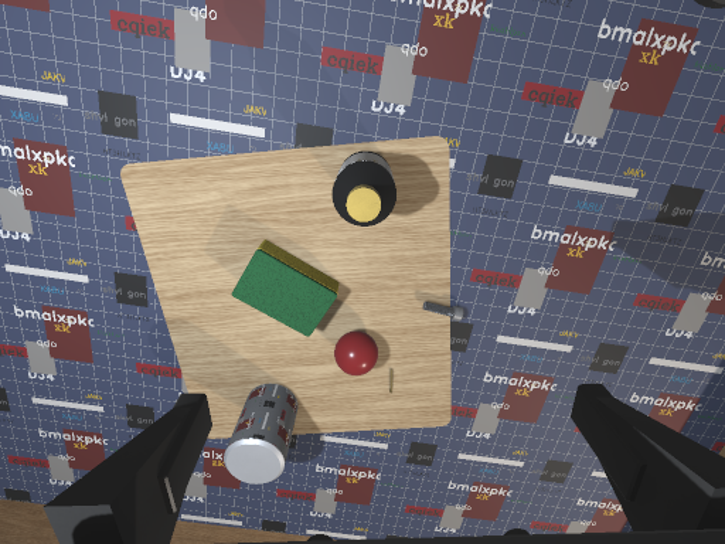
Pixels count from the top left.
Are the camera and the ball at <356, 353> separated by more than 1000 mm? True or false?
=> False
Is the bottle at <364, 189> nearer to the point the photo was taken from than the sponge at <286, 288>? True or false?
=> True
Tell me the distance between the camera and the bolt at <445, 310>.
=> Roughly 521 mm
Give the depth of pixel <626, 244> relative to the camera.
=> Roughly 497 mm
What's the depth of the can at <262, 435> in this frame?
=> Roughly 496 mm
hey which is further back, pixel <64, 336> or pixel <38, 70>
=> Pixel <64, 336>
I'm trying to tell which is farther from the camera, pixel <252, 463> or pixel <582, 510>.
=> Pixel <582, 510>
